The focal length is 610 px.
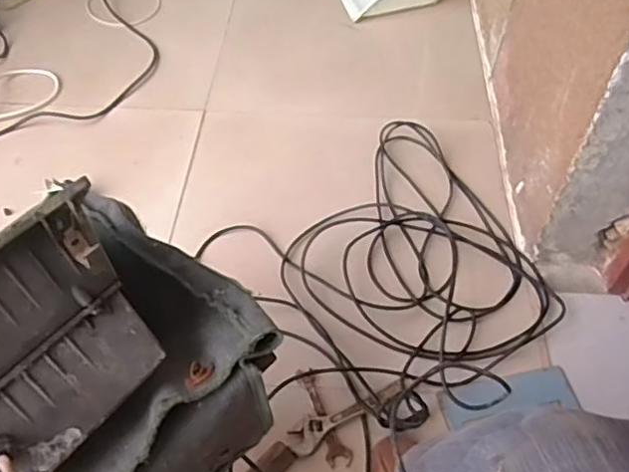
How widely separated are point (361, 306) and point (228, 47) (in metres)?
0.71

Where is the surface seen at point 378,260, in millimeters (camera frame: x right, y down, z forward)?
(107, 41, 1003)

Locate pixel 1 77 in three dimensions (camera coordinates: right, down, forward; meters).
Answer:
(-0.634, -0.322, 1.246)

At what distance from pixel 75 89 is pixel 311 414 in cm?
83.1

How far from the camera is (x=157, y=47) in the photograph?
133.6 centimetres

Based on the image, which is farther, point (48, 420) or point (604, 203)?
point (604, 203)

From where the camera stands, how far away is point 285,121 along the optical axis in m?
1.23

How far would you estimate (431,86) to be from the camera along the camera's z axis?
4.421ft

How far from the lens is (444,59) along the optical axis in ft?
4.62

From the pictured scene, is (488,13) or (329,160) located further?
(488,13)

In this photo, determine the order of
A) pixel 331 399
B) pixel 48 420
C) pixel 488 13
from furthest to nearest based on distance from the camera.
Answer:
1. pixel 488 13
2. pixel 331 399
3. pixel 48 420

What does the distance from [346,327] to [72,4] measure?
1003mm

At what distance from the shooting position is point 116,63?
1.29 meters

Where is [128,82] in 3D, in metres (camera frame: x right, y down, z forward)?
(-0.382, -0.317, 1.259)

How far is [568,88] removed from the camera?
0.85 m

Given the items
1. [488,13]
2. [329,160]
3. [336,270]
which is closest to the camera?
[336,270]

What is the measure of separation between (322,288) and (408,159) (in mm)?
320

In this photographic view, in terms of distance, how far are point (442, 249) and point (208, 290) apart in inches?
20.21

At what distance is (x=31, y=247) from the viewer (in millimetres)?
462

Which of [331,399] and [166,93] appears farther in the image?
[166,93]

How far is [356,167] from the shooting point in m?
1.18

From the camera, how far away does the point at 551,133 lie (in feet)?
2.93

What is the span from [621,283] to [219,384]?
0.72 metres
